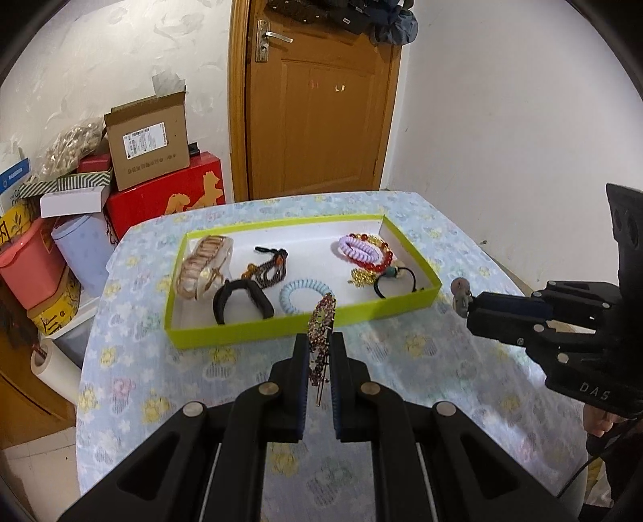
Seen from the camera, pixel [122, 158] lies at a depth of 47 cm.
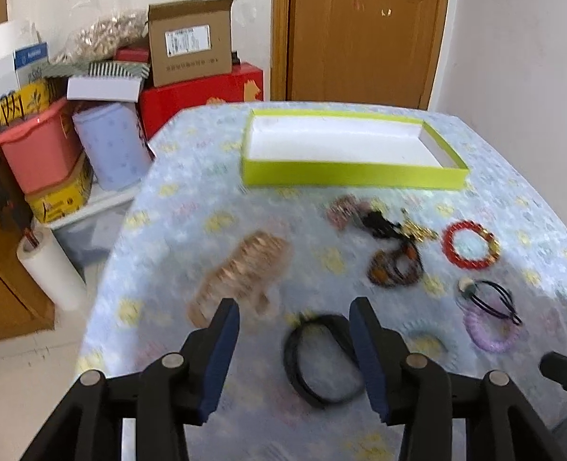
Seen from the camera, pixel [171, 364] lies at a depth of 7 cm.
